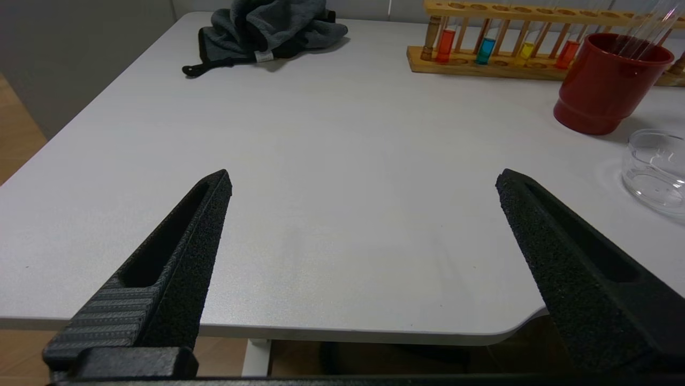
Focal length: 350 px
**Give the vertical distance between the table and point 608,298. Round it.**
Relative to the table, the height of point 608,298 is 6 in.

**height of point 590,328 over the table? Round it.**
Measured up from the table, point 590,328 is at 6 in.

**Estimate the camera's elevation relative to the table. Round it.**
The lens's height over the table is 9 in.

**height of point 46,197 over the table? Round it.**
Point 46,197 is 0 in above the table.

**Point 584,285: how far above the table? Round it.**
Relative to the table, the height of point 584,285 is 6 in.

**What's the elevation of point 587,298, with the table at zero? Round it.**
Measured up from the table, point 587,298 is at 6 in.

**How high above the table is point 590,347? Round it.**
Point 590,347 is 6 in above the table.

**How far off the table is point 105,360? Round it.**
Measured up from the table, point 105,360 is at 6 in.

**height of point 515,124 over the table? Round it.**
Measured up from the table, point 515,124 is at 0 in.

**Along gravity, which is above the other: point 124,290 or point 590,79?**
Of point 124,290 and point 590,79, point 124,290 is higher.

